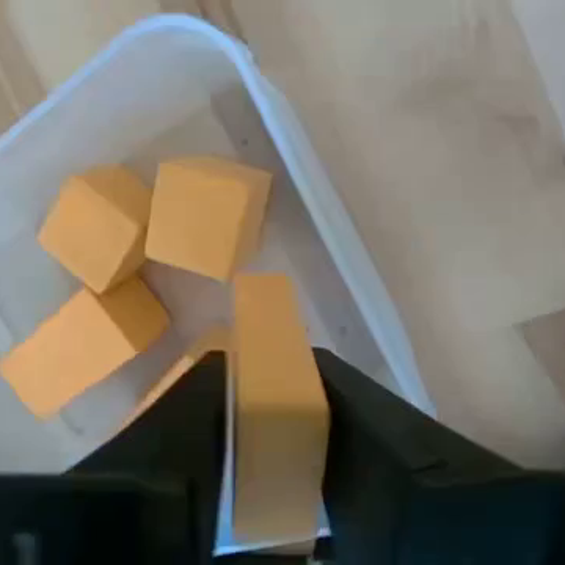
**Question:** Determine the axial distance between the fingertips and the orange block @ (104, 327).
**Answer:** 6.3cm

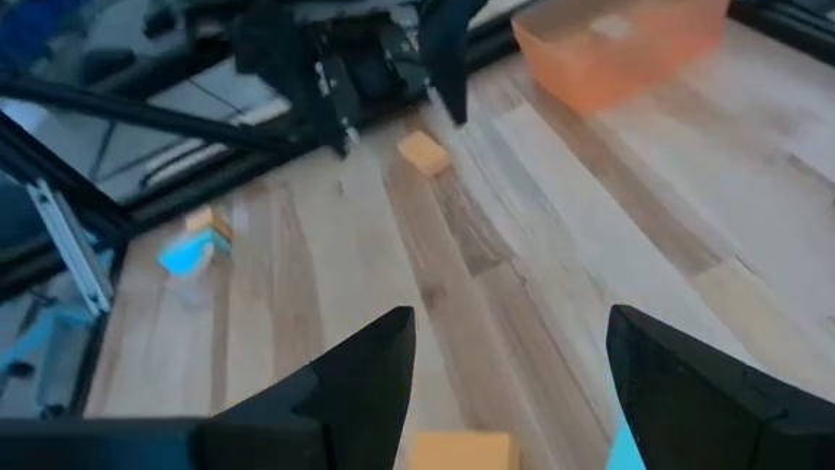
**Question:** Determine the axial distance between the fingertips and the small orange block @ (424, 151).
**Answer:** 39.4cm

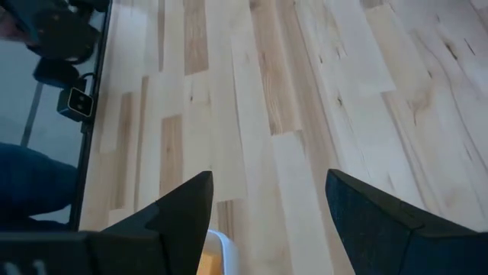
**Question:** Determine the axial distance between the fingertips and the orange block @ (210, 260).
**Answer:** 11.7cm

